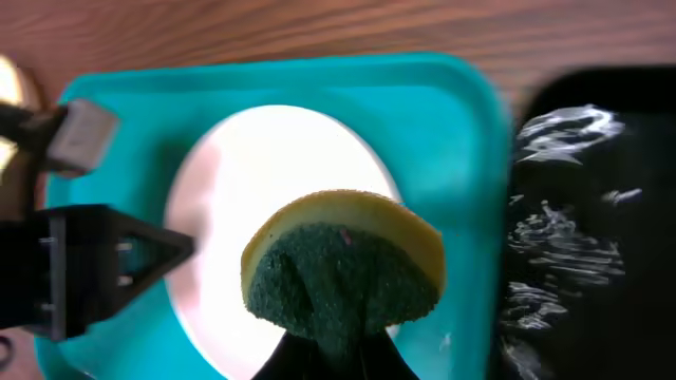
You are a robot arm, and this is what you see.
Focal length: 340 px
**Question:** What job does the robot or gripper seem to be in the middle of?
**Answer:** Wiping or cleaning with a sponge

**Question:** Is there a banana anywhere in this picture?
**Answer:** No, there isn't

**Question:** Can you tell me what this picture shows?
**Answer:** A gripper holds a green and yellow sponge above a pale round plate on a teal tray, with a black surface with white marks to the right and brown wood behind.

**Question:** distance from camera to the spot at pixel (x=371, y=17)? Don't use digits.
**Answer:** Twenty-two centimetres.

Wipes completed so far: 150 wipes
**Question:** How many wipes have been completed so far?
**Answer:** 150 wipes have been completed so far.

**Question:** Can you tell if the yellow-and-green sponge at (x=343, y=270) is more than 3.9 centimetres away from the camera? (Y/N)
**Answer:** Y.

